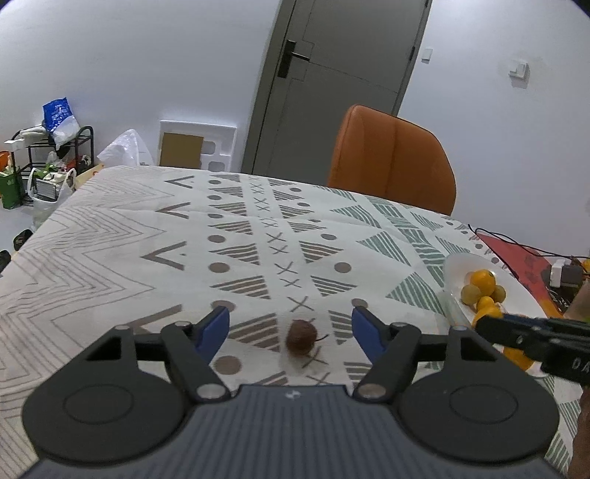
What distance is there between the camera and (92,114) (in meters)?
1.180

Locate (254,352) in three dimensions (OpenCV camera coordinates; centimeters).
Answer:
(-2.6, 7.5, 18.1)

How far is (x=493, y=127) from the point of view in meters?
0.845

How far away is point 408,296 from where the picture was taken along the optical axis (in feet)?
0.886

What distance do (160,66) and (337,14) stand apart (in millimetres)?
1037

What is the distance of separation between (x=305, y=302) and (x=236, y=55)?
1.496 m

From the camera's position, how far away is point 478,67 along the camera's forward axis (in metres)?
0.859

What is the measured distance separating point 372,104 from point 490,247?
1.323m

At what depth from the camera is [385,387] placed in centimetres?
6.0

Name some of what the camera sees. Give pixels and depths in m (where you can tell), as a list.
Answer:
- black rack (48,154)
- white foam tray (221,136): 1.454 m
- cloth (121,235): 0.238 m
- brown fruit (301,337): 0.181 m
- grey door (332,84): 1.386 m
- orange chair (391,162): 0.741 m

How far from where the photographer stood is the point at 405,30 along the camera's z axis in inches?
47.07

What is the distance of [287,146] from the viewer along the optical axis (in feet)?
5.169

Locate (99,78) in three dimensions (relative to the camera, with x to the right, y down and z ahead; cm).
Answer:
(-112.2, -97.6, 106.9)

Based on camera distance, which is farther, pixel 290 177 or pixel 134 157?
pixel 290 177

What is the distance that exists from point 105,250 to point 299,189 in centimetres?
29.8

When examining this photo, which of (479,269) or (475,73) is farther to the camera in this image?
(475,73)

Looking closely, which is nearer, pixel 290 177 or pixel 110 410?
pixel 110 410

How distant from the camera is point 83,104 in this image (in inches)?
44.29
